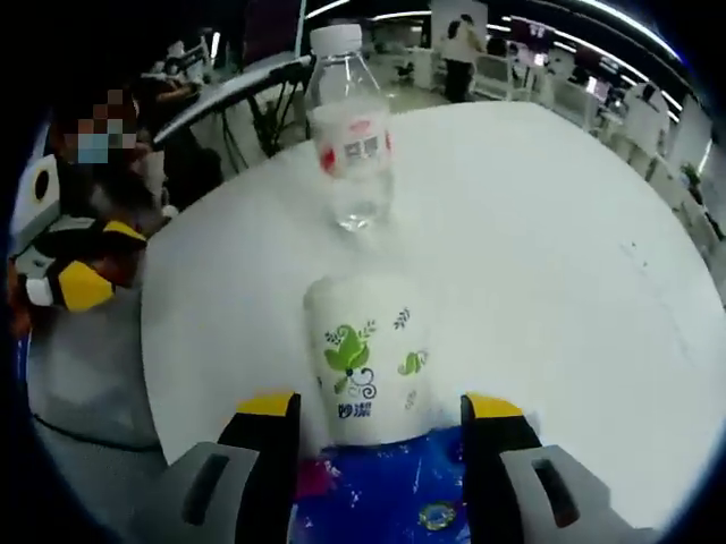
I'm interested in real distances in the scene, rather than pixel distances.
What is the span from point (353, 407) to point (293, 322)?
0.103 meters

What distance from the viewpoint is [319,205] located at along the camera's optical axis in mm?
251

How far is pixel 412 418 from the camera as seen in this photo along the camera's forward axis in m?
0.092

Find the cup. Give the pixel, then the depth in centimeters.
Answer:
(365,357), 10.3 centimeters

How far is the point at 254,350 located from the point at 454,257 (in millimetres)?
184

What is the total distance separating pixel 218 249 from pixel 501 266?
0.968 ft

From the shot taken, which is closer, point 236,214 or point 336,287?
point 336,287

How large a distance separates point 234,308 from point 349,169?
15.4 cm

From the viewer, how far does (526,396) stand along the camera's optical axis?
0.440ft

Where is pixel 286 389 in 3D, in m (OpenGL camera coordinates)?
(-0.062, -0.077, -0.152)

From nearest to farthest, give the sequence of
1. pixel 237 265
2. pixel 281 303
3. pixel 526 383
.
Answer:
pixel 526 383 → pixel 281 303 → pixel 237 265

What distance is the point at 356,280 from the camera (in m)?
0.119

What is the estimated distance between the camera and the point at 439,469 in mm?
97

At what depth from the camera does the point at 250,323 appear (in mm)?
181

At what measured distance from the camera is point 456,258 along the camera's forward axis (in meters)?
0.201

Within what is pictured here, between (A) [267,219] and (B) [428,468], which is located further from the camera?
(A) [267,219]

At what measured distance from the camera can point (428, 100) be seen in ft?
7.328

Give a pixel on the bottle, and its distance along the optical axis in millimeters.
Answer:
(352, 147), 144 millimeters

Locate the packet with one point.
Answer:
[386, 499]

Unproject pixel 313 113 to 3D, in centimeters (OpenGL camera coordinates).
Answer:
(-4.1, 11.5, -13.2)
